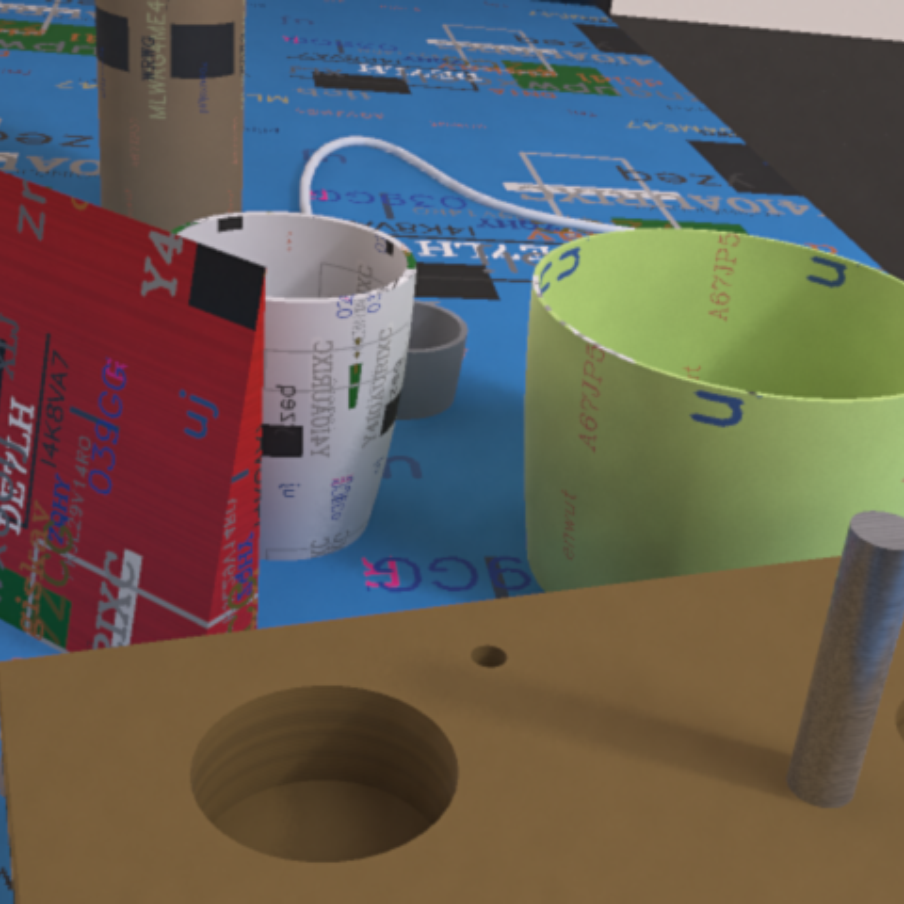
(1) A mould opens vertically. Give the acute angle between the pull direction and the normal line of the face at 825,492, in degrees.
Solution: approximately 86 degrees
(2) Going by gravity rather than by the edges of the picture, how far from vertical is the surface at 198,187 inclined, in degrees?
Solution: approximately 0 degrees
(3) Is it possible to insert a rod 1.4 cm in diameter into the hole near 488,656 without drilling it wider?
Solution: no
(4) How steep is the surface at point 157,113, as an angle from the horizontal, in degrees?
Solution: approximately 90 degrees
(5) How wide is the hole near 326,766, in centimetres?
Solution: approximately 3.9 cm
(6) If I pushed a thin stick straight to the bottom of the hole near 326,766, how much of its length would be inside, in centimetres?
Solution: approximately 2.0 cm
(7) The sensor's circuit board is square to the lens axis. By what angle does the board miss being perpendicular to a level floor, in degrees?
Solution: approximately 28 degrees
